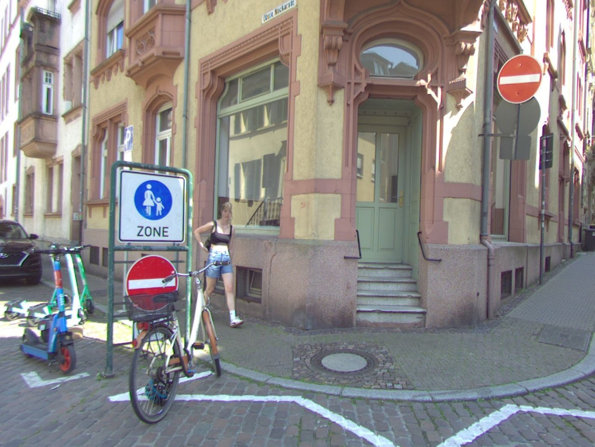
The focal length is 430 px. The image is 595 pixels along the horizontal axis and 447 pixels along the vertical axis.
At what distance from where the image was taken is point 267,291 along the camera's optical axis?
6.47 m

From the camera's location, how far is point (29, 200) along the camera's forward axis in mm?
20189

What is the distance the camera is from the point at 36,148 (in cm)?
1560

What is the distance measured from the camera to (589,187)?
70.9 ft

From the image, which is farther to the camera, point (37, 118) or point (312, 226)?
point (37, 118)

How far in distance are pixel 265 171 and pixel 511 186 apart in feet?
17.5

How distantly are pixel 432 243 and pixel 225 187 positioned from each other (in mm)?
4335

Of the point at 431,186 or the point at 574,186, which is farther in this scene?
the point at 574,186

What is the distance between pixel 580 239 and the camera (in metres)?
17.9

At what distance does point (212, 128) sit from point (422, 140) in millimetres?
4019

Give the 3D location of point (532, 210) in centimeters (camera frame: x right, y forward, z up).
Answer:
(526, 953, 27)

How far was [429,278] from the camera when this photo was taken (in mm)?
5860

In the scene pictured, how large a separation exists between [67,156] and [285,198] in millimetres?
11704

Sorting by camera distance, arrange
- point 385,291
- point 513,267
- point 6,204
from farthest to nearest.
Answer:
point 6,204 > point 513,267 > point 385,291

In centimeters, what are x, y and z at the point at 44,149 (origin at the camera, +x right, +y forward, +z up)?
(-934, 1572, 263)

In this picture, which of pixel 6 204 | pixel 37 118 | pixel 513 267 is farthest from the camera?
pixel 6 204

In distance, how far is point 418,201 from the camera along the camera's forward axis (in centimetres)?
652

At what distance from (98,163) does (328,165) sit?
375 inches

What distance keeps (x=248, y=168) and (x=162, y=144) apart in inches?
104

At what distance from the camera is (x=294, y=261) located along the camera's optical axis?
6.01m

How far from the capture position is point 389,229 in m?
6.97

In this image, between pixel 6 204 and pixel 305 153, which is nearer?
pixel 305 153

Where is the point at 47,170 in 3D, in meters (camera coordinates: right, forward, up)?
(-10.05, 17.18, 2.04)
